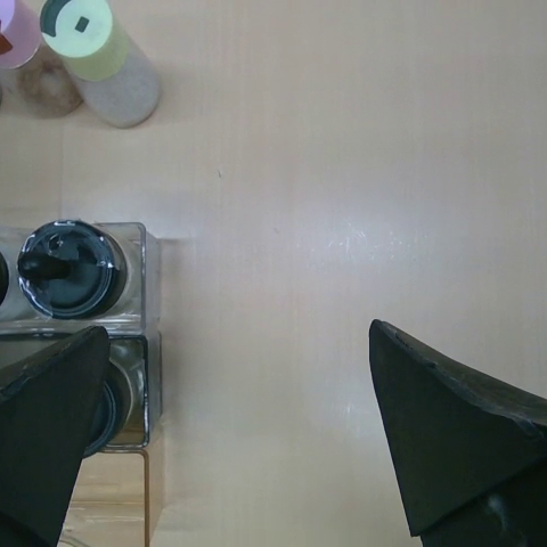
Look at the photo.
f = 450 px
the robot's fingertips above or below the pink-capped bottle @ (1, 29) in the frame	below
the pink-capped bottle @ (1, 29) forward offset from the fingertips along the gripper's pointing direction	22.1 centimeters
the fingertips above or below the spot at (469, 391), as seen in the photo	above
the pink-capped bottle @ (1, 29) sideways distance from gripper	15.3 centimeters to the left
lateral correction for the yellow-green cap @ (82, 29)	left
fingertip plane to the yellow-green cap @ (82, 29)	22.0 centimeters
